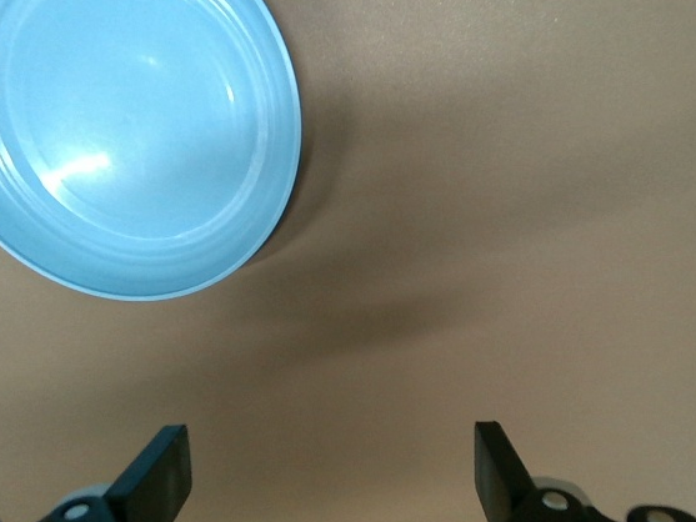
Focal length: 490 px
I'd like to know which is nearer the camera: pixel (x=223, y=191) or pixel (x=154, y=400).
That's pixel (x=223, y=191).

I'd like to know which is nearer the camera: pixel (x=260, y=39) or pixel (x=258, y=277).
That's pixel (x=260, y=39).

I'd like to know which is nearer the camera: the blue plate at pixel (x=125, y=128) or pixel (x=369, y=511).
That's the blue plate at pixel (x=125, y=128).

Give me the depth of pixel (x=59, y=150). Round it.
The camera is 0.27 m from pixel (x=59, y=150).

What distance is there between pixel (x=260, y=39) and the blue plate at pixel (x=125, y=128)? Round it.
0.09 m

